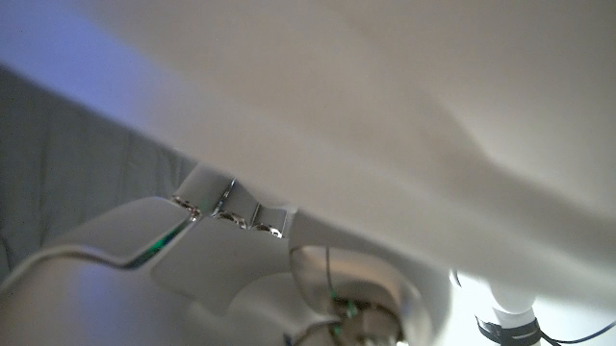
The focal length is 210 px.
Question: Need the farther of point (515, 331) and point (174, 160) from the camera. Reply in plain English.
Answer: Of point (515, 331) and point (174, 160), the one with the larger depth is point (174, 160).

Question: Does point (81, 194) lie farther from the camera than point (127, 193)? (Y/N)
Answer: N

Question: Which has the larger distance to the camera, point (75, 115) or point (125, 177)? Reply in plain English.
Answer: Of point (75, 115) and point (125, 177), the more distant from the viewpoint is point (125, 177).

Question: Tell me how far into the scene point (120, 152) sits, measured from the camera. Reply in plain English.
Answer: The distance from the camera to point (120, 152) is 762 millimeters.

